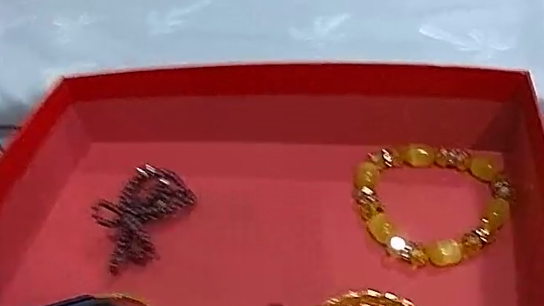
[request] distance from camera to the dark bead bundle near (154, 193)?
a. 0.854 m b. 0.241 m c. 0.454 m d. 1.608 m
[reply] b
